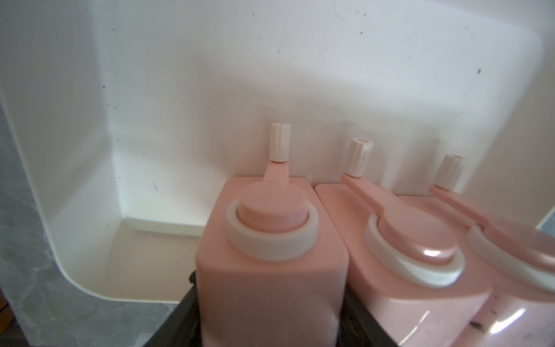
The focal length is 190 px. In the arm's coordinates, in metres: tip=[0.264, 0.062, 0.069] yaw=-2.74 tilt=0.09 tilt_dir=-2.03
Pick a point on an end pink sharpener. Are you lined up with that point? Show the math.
End pink sharpener: at (272, 270)
Going straight down, the gripper lands at: (267, 210)
Gap right in the image ≈ -0.002 m
Gap up in the image ≈ 0.032 m, ignoring height (the point only appears below the landing spot because of the viewpoint)
Image right, in the arm's axes = (cos(yaw), sin(yaw)) = (cos(-2.74), sin(-2.74)) = (-0.920, -0.391)
Image up, in the arm's axes = (-sin(yaw), cos(yaw)) = (0.391, -0.920)
Move = gap right · image right + gap up · image up = -0.002 · (-0.920, -0.391) + 0.032 · (0.391, -0.920) = (0.014, -0.029) m
New position = tip + move = (0.264, 0.062) + (0.014, -0.029) = (0.278, 0.033) m
Length of the move = √(0.014² + (-0.029)²) = 0.032 m
Lined up (within 0.02 m)? 0.032 ≥ 0.02, so no
